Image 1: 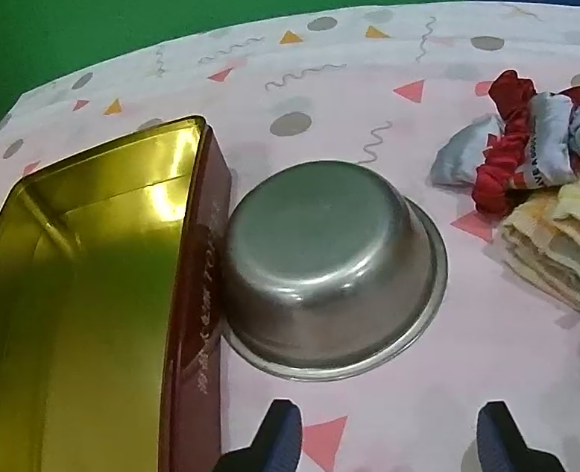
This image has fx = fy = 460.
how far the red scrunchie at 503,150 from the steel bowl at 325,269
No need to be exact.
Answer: About 129mm.
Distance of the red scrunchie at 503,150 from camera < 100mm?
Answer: Nope.
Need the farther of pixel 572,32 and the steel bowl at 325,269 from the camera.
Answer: Farther: pixel 572,32
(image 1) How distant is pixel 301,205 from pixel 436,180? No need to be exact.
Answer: Approximately 92mm.
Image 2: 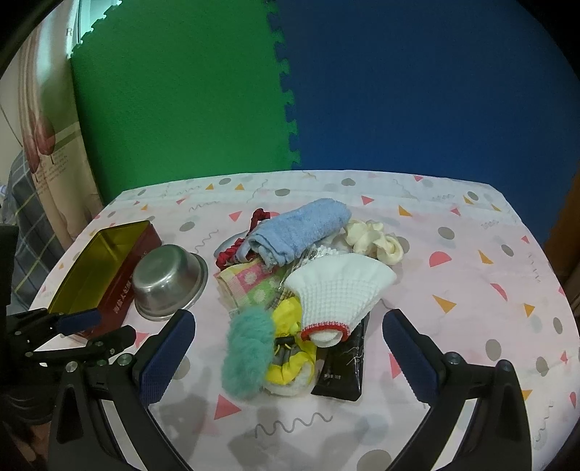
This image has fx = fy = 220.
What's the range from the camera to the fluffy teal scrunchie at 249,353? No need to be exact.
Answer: Roughly 150mm from the viewpoint.
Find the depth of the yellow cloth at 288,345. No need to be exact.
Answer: Depth: 181mm.
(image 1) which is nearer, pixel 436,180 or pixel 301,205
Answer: Pixel 301,205 is closest.
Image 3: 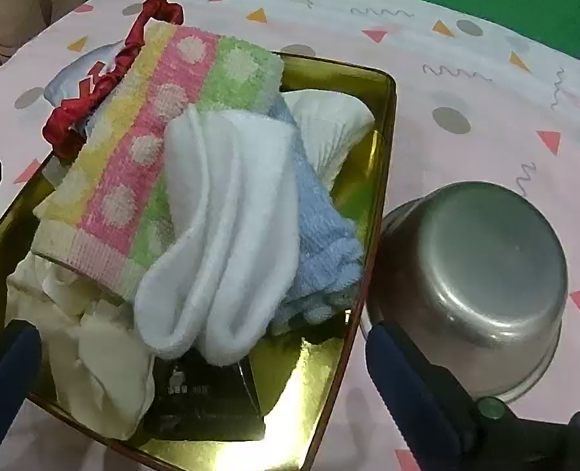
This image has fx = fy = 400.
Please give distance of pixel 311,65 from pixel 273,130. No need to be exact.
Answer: It comes to 139mm.
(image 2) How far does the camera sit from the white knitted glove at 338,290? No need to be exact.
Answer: The depth is 185mm.
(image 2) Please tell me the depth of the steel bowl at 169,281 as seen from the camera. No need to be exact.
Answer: I'd say 250mm.
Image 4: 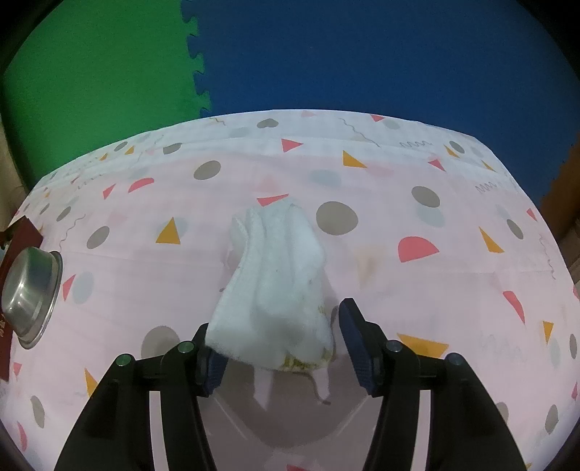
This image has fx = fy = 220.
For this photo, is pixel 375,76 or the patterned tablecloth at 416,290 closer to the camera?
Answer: The patterned tablecloth at 416,290 is nearer the lens.
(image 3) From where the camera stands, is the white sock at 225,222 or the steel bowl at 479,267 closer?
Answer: I'd say the white sock.
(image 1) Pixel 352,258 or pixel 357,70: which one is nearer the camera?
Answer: Looks like pixel 352,258.
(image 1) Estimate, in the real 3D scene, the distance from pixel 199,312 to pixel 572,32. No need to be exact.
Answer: roughly 420mm
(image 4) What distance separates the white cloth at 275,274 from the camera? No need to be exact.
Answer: Approximately 97mm.
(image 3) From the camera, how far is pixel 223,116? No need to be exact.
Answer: Looks like 124mm.
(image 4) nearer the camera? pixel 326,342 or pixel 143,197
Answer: Pixel 326,342.
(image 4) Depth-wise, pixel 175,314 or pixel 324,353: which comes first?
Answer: That's pixel 324,353.
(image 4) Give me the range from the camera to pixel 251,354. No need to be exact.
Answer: It's 81mm away.
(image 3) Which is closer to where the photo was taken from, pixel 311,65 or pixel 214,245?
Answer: It's pixel 214,245.
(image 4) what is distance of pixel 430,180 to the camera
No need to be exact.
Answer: That's 203mm.
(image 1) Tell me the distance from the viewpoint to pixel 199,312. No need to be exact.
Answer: Maybe 218mm.
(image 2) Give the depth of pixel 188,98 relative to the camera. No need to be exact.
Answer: I'd estimate 432mm.
